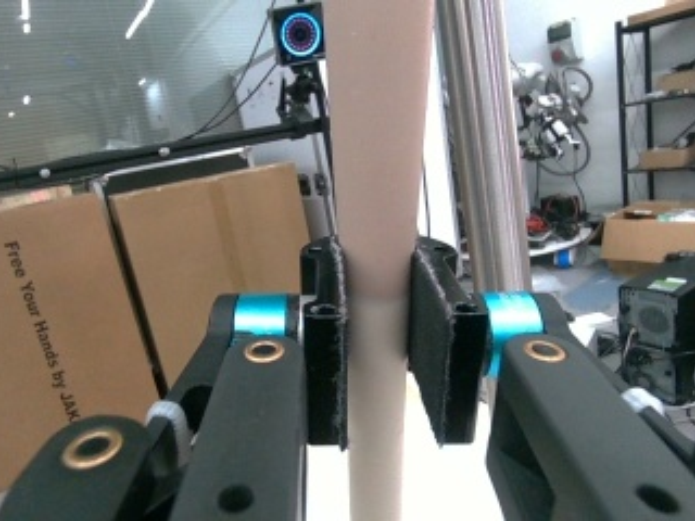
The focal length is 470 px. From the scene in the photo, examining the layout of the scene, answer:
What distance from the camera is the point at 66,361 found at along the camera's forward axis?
5.273 ft

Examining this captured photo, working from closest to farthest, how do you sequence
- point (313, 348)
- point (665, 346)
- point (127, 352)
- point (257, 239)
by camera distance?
point (313, 348)
point (665, 346)
point (127, 352)
point (257, 239)

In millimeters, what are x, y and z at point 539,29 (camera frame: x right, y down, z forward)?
(1208, -1460, 3009)

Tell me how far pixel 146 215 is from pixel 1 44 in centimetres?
126.5

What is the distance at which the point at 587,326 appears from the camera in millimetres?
1768

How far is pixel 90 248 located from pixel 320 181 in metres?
1.019

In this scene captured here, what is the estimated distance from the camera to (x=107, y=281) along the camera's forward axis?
1661mm

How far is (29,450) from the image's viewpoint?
1.585 m

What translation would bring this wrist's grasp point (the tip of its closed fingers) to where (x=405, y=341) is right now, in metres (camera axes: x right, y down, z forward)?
(0.009, 0.012, -0.005)

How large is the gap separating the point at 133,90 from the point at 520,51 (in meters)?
2.421

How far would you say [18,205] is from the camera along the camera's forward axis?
1.492 metres

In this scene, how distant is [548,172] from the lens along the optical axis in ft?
10.463

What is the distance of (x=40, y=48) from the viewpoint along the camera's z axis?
2180 mm

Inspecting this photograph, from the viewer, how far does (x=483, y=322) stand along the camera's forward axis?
0.256ft

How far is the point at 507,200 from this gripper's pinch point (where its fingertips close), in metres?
0.062

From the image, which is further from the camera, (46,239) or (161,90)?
(161,90)

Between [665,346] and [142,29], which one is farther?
[142,29]

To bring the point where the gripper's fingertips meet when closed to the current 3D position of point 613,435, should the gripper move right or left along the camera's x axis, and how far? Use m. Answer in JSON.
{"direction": "right", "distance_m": 0.026}

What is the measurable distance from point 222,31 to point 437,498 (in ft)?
9.071

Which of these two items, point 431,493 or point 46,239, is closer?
point 431,493

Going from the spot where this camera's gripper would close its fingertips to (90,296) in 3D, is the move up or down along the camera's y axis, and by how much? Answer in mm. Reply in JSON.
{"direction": "down", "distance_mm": 121}

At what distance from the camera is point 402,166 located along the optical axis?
3.39 inches

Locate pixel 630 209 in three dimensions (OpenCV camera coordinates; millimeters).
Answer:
(1498, -271, 2556)

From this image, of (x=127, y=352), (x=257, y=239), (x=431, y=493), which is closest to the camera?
(x=431, y=493)

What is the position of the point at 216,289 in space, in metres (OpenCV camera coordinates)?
(-0.528, 0.117, 1.870)

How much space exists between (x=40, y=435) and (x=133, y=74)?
178.1 cm

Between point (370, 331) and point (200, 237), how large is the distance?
5.954 feet
